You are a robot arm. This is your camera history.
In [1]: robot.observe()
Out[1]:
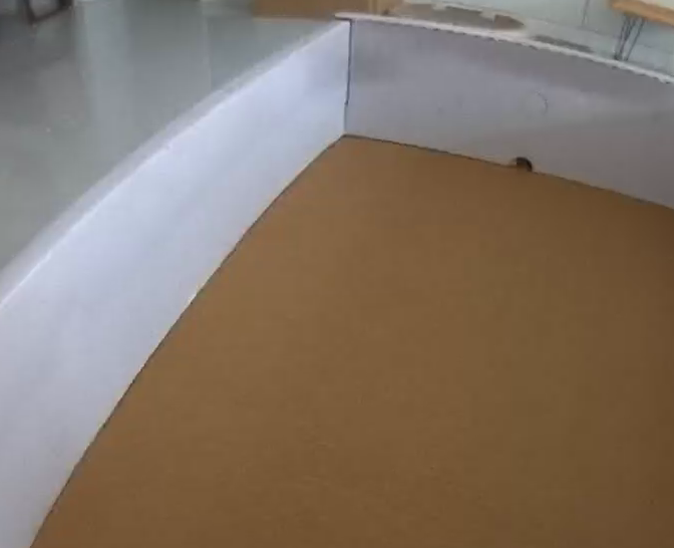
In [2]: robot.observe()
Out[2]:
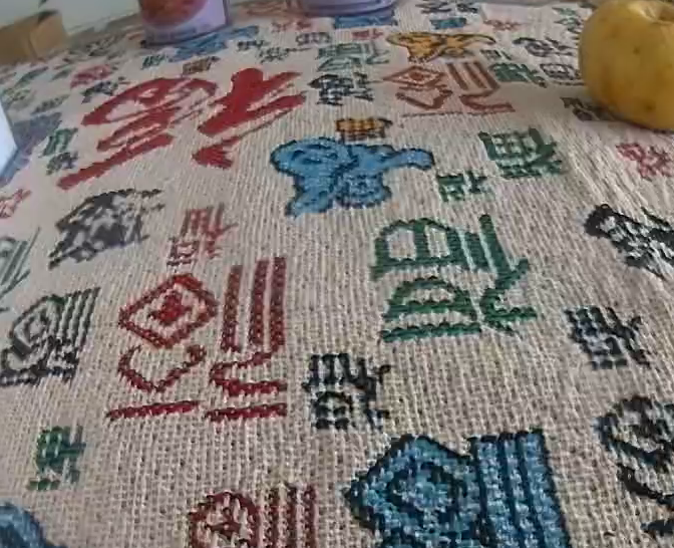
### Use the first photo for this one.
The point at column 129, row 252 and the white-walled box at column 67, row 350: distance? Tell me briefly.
Estimated: 5.1 cm.

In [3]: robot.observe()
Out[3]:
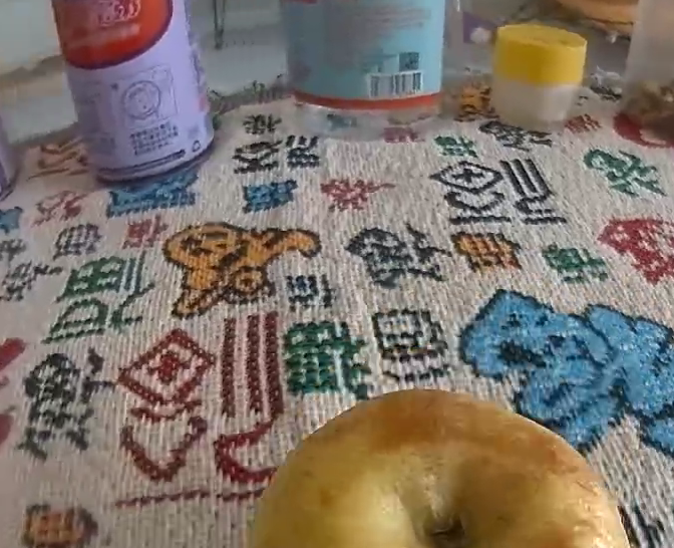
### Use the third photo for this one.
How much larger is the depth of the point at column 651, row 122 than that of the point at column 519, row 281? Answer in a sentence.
The point at column 651, row 122 is 10.0 cm farther back.

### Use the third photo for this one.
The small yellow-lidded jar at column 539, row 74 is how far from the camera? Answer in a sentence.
It's roughly 28.0 cm from the lens.

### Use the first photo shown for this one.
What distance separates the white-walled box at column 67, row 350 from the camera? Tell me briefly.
Roughly 22.7 cm from the viewpoint.

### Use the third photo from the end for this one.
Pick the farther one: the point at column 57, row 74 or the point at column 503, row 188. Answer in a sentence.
I'd go with the point at column 57, row 74.

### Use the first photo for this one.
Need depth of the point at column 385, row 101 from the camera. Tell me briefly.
45.0 cm or so.

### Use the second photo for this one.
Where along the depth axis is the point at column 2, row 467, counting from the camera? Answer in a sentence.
The depth is 14.3 cm.

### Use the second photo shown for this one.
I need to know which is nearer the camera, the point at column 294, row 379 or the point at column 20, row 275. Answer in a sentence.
The point at column 294, row 379 is closest.

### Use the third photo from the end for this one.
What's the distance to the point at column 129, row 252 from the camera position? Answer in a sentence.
It's 25.7 cm away.

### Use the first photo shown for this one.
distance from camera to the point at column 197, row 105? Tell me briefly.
Estimated at 30.0 cm.

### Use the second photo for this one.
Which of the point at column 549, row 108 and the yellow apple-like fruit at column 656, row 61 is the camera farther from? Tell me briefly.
Probably the point at column 549, row 108.

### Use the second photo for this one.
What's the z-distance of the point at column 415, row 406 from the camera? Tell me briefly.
14.0 cm, roughly.

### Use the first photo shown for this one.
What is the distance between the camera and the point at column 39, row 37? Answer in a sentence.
It's 303.9 cm away.

